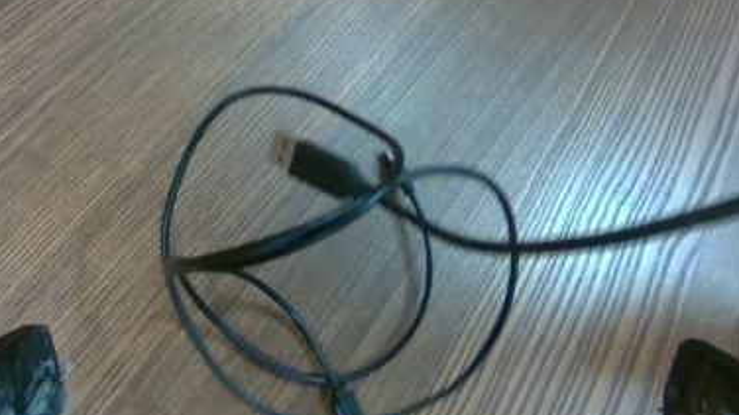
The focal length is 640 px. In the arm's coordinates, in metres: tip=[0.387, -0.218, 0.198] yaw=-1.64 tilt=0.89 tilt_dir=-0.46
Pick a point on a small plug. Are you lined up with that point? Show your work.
Small plug: pixel (344, 406)
Going straight down, the gripper lands at: (160, 365)
Offset right in the image: about 0.088 m
Offset up in the image: about -0.018 m
Image right, in the arm's axes = (cos(yaw), sin(yaw)) = (cos(-1.64), sin(-1.64)) = (-0.069, -0.998)
Image up, in the arm's axes = (-sin(yaw), cos(yaw)) = (0.998, -0.069)
Move = offset right * image right + offset up * image up = 0.088 * (-0.069, -0.998) + (-0.018) * (0.998, -0.069) = (-0.024, -0.087) m
New position = tip + move = (0.387, -0.218) + (-0.024, -0.087) = (0.363, -0.305) m
Length of the move = sqrt((-0.024)^2 + (-0.087)^2) = 0.090 m
Lined up (within 0.02 m)? 0.090 >= 0.02, so no
